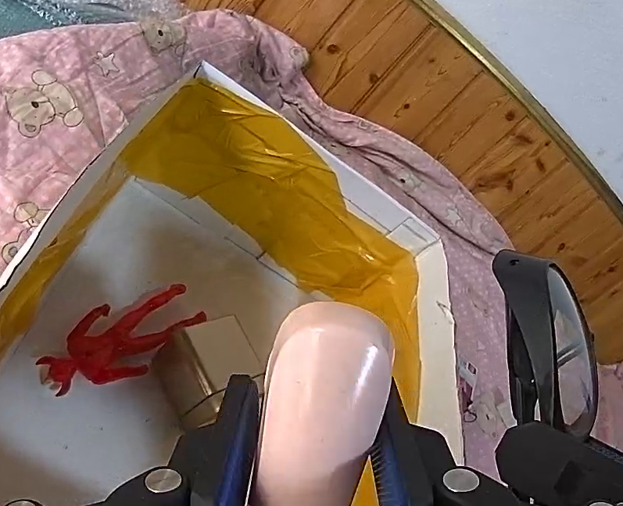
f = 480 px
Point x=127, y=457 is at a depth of 237 mm.
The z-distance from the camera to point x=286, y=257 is 399 mm.
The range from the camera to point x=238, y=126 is 325 mm.
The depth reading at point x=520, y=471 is 108 mm.
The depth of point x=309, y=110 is 607 mm.
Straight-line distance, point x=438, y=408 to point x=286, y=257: 190 mm.
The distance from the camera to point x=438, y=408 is 255 mm.
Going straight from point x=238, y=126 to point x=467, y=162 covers 430 mm.
